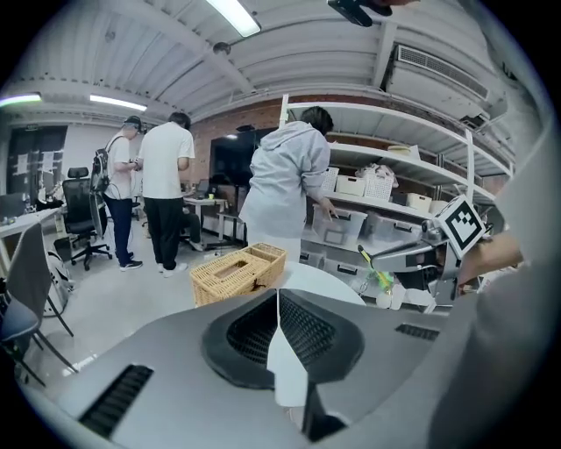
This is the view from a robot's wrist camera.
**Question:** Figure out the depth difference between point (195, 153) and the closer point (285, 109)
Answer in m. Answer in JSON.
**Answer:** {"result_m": 1.44}

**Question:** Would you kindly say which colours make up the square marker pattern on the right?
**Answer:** Black and white.

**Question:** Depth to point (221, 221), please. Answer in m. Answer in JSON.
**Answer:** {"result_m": 2.25}

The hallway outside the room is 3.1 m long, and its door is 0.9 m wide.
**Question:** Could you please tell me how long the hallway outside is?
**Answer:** 3.1 m

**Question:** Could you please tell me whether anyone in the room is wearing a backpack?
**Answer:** Yes, one person is.

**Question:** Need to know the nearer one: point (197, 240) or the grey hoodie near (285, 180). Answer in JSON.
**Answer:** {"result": "grey hoodie near (285, 180)"}

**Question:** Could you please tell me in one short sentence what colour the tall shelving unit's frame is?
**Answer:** The shelving unit's frame is white.

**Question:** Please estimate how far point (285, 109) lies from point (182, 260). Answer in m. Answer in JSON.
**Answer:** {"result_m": 2.17}

